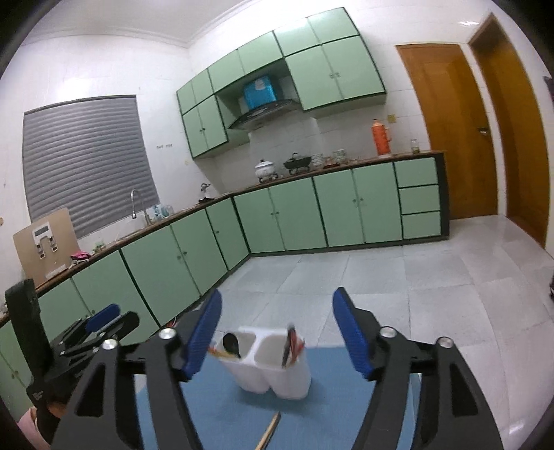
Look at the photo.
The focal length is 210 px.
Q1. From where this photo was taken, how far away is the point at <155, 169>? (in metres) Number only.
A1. 2.0

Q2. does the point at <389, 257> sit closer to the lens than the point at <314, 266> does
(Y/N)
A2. Y

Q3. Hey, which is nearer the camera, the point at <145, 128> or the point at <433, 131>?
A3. point at <433, 131>

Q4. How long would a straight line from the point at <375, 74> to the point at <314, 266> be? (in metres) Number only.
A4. 1.8

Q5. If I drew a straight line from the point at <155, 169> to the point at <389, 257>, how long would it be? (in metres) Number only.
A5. 2.5

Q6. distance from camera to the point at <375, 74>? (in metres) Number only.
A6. 1.3

